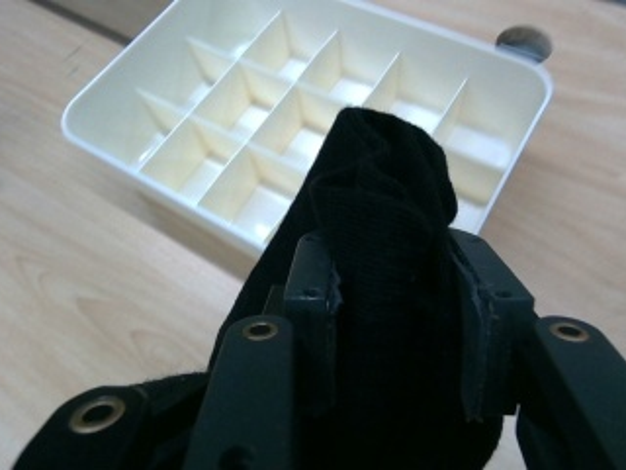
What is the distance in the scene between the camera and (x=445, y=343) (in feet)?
0.277

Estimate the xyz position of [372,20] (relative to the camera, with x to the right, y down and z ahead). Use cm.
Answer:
(4.5, -16.0, 31.4)

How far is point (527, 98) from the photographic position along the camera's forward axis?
28.0 cm

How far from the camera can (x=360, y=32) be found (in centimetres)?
33.0

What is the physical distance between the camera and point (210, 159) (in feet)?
1.218

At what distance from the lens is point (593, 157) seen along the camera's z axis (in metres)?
0.313

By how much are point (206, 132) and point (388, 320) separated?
291 millimetres

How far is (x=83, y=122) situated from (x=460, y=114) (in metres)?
0.290

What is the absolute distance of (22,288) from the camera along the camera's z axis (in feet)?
1.157

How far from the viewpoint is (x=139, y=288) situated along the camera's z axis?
0.335m

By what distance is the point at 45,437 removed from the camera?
5.6 centimetres

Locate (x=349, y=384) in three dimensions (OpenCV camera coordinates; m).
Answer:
(0.007, 0.029, 0.083)

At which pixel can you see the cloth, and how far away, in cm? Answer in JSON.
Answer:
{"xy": [384, 255], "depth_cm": 8.6}

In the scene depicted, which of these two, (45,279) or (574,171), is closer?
(574,171)

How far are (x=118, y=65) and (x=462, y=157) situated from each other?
267 mm

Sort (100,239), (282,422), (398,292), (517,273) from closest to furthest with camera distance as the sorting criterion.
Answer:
(282,422)
(398,292)
(517,273)
(100,239)

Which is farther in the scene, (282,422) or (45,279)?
(45,279)

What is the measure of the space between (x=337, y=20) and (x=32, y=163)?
30.1 centimetres
